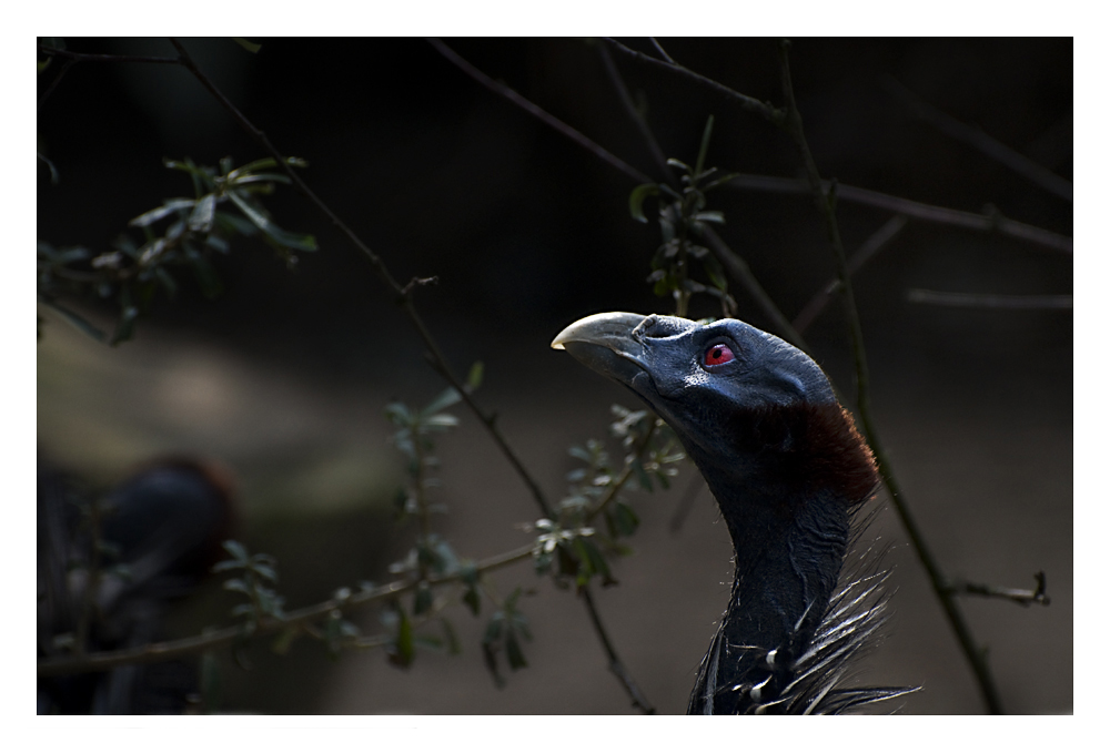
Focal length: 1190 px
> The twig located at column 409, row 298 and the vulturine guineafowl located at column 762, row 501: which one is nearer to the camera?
Should be the vulturine guineafowl.
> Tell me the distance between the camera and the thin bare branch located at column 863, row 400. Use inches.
Somewhere near 12.5 inches.
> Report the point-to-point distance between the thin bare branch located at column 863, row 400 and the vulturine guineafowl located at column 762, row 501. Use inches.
They're about 2.4 inches apart.
